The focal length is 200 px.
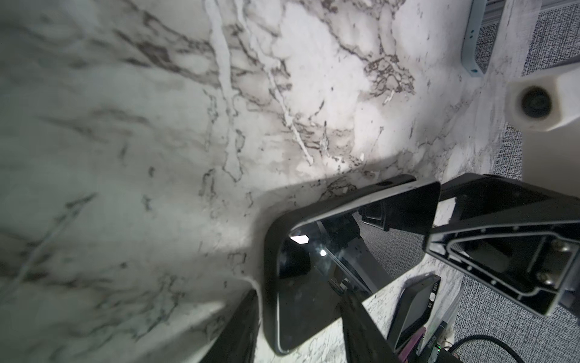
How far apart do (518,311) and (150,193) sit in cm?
86.2

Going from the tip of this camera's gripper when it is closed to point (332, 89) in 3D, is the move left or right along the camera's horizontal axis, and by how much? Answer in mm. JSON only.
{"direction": "right", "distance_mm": 18}

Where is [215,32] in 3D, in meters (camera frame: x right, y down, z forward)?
(-0.026, -0.046, 0.064)

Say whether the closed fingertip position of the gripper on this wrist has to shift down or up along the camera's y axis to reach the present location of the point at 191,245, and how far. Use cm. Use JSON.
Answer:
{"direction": "up", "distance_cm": 3.1}

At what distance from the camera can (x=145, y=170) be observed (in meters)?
0.060

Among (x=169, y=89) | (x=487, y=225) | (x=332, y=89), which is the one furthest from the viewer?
(x=487, y=225)

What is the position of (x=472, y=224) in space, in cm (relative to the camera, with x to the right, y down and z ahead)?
(11.2, 2.3, 13.0)

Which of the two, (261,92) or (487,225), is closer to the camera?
(261,92)

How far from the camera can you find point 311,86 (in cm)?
9.3

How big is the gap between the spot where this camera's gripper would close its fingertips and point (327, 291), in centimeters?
2.4

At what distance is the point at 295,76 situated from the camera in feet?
0.284

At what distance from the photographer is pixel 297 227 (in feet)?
0.292

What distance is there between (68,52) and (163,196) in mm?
38

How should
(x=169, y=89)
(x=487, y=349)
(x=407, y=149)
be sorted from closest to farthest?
(x=169, y=89) → (x=407, y=149) → (x=487, y=349)

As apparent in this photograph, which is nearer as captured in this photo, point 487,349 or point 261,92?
point 261,92

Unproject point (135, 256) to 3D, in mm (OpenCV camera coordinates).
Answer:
(-51, 21, 63)

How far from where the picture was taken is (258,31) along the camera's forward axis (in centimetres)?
7.3

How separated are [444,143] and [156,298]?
0.277m

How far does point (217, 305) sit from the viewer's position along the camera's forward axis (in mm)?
85

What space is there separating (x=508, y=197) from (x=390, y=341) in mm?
191

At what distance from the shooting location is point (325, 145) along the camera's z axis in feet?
0.351

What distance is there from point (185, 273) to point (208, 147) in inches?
1.72

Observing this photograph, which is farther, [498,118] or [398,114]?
[498,118]

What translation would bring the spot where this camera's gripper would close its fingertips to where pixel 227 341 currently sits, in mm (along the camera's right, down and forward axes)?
(-21, -6, -32)

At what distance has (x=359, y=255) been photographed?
0.400 feet

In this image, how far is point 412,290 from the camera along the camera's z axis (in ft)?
0.797

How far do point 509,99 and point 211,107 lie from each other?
205 millimetres
